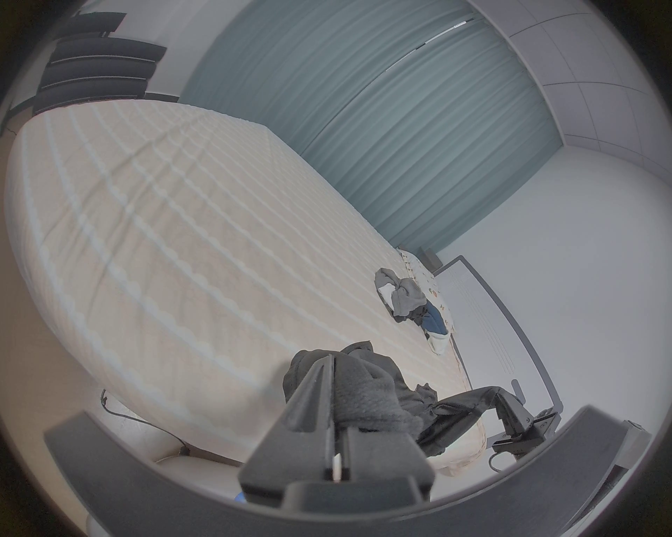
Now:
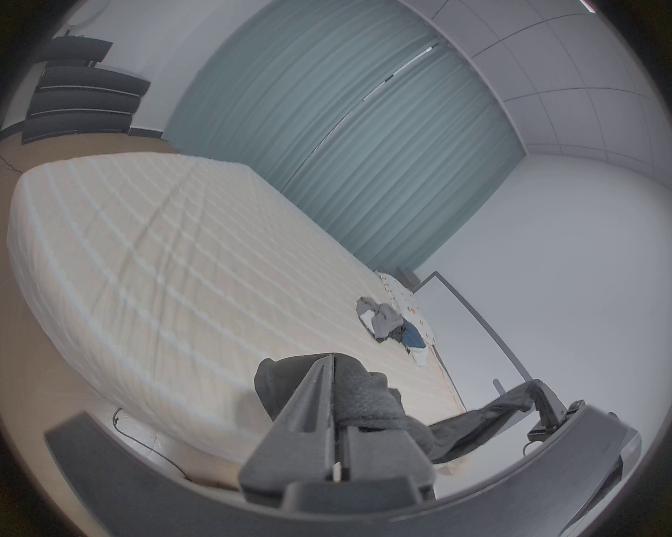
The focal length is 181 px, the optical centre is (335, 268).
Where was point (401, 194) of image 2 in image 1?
[431, 167]
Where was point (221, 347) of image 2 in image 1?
[186, 297]
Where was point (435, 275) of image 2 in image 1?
[459, 259]
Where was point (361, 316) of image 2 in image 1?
[380, 289]
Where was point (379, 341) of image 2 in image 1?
[398, 320]
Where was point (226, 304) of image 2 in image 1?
[207, 246]
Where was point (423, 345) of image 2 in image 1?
[444, 331]
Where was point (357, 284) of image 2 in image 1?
[377, 255]
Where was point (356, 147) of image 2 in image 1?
[384, 113]
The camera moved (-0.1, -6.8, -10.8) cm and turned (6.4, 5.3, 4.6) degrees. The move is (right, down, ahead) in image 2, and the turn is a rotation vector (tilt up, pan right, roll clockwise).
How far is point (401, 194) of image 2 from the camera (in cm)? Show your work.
Same point in image 1: (431, 167)
Lens distortion: too large to triangulate
Estimated depth: about 168.4 cm
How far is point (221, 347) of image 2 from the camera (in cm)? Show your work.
Same point in image 1: (186, 297)
Lens distortion: too large to triangulate
Estimated depth: about 27.5 cm
